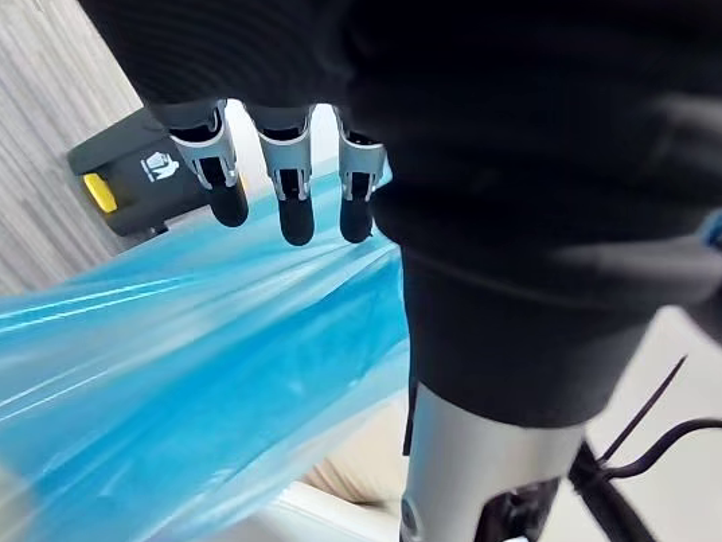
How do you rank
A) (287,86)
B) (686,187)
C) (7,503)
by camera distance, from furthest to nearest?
(7,503)
(287,86)
(686,187)

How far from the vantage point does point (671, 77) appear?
0.042 m

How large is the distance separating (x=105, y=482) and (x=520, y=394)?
11.3 cm

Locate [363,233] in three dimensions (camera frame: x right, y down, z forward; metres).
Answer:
(0.001, -0.017, 0.183)

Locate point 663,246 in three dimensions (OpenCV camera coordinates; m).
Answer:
(0.039, -0.003, 0.051)

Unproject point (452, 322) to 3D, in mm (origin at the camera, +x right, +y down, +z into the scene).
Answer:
(15, 9, 67)

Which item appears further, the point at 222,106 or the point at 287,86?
the point at 222,106

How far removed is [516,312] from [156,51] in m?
0.069

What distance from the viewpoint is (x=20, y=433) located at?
0.105 metres

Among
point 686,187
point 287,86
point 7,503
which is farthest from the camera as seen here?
point 7,503

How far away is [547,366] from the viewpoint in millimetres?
65

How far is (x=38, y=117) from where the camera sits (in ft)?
3.665

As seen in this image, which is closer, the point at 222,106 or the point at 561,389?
the point at 561,389

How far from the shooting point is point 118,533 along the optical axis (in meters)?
0.111

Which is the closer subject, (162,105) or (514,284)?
(514,284)

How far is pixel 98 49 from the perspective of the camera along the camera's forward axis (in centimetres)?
156.4

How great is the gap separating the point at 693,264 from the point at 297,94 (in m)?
0.062

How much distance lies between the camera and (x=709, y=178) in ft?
0.148

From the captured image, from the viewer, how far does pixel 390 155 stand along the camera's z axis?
2.48 inches

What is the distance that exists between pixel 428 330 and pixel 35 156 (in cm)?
130.8

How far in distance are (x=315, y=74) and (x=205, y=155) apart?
82 mm

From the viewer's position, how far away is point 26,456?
0.344 ft

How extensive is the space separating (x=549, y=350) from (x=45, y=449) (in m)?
0.126
